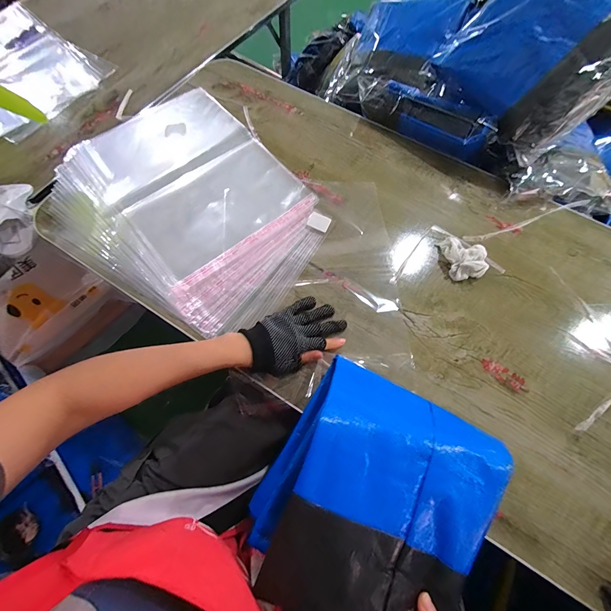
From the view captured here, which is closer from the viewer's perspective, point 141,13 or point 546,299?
point 546,299

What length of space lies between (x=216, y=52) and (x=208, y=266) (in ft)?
2.033

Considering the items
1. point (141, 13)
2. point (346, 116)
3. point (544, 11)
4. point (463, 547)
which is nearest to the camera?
point (463, 547)

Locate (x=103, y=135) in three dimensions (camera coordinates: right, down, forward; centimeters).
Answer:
(-44.3, -37.4, 65.4)

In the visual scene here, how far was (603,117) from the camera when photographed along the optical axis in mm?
719

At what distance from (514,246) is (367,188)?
291mm

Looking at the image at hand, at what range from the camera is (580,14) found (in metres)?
0.463

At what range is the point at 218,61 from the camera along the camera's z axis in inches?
29.29

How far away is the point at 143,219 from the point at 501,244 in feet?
2.177

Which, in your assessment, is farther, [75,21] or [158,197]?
[75,21]

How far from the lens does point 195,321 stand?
490 mm

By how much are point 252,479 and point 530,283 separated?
0.572m

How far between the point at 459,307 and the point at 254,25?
891 mm

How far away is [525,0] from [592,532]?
80.7cm

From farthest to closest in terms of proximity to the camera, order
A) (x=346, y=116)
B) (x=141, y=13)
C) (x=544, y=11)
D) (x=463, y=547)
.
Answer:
1. (x=141, y=13)
2. (x=346, y=116)
3. (x=544, y=11)
4. (x=463, y=547)

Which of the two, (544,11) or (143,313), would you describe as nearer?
(544,11)

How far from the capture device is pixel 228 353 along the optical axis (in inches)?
16.32

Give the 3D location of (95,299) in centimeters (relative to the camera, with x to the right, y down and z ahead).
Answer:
(-60.4, -1.6, 85.7)

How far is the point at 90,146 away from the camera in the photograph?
2.104 ft

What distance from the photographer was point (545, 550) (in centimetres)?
38.3

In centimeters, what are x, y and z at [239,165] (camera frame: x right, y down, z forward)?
(-13.4, -28.5, 60.6)

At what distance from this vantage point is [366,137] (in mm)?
639

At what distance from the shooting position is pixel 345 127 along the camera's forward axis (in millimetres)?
654
